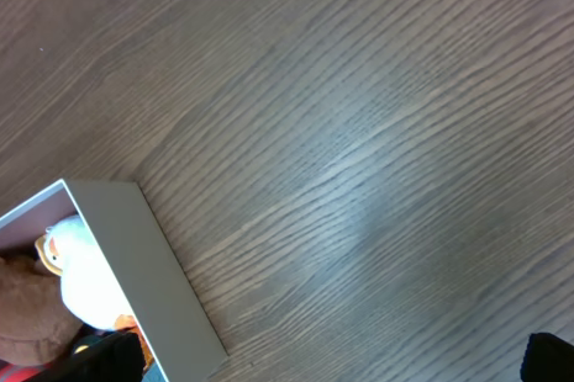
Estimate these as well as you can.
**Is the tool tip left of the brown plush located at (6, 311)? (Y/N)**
N

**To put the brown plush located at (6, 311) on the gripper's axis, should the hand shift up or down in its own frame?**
down

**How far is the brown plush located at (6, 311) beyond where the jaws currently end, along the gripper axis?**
18.4 cm

